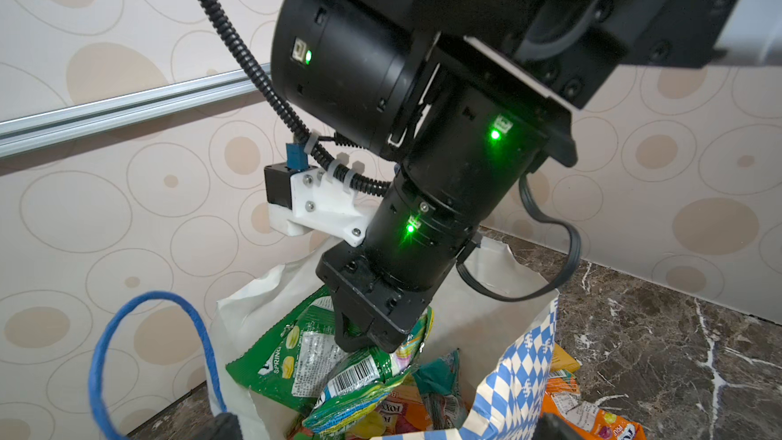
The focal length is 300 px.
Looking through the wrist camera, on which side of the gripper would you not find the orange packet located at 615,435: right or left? Left
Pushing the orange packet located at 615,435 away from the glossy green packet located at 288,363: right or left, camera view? Right
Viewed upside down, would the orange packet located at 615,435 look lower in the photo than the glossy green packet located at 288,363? No
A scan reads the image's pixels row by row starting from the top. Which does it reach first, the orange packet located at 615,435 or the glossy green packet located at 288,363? The glossy green packet
